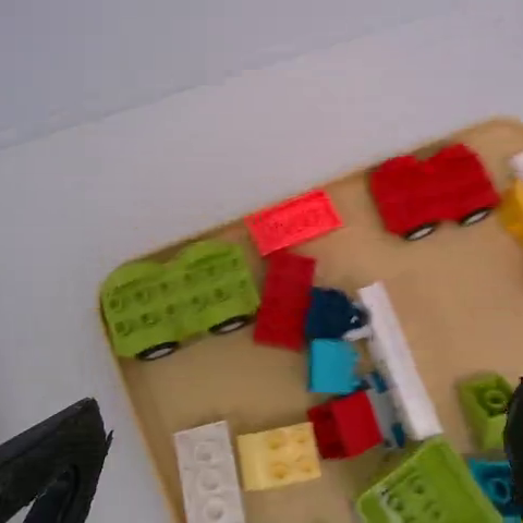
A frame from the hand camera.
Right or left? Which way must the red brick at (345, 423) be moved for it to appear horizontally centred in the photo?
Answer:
left
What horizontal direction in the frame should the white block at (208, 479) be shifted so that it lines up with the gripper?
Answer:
right
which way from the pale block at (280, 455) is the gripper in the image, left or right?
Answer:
right
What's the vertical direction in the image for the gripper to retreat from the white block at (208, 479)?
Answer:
up
